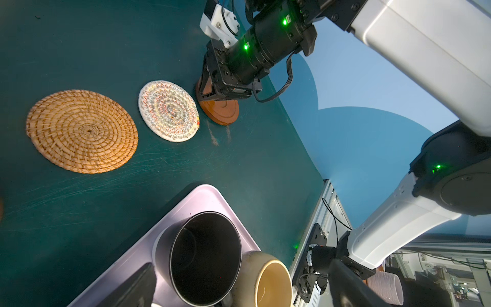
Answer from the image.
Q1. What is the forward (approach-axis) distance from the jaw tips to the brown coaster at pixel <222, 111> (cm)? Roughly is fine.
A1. 32 cm

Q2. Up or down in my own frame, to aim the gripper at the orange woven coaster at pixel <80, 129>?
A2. Up

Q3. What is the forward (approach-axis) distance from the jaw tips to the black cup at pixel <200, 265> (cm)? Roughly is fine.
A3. 10 cm

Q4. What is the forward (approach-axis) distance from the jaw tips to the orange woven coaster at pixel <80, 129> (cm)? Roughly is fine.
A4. 16 cm

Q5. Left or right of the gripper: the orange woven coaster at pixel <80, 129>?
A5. Left

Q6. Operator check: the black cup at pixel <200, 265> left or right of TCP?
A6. Left

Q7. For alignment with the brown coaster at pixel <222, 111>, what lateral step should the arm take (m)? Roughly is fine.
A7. Left: 0.04 m

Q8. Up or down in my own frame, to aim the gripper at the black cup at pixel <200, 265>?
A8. Down

